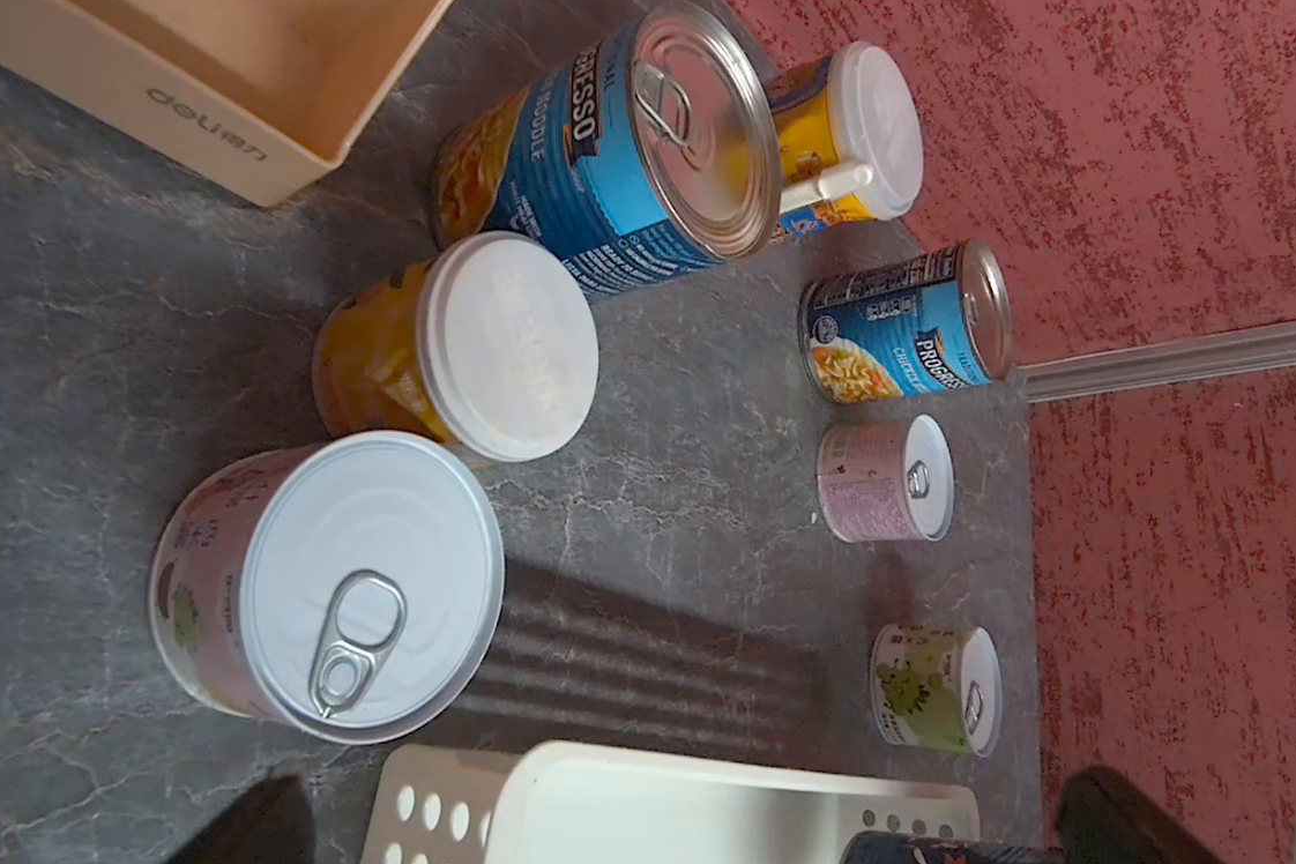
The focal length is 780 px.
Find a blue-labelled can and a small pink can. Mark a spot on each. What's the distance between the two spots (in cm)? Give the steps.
Blue-labelled can: at (619, 161), depth: about 24.9 cm
Small pink can: at (881, 464), depth: about 48.7 cm
Gap in the image plane: about 18.6 cm
Depth gap = 48.7 - 24.9 = 23.8 cm
Total distance = sqrt(gap in the image plane^2 + depth gap^2) = sqrt(18.6^2 + 23.8^2) = 30.2 cm
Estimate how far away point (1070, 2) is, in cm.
51.6
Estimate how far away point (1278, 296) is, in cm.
77.3
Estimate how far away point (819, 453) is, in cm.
52.1
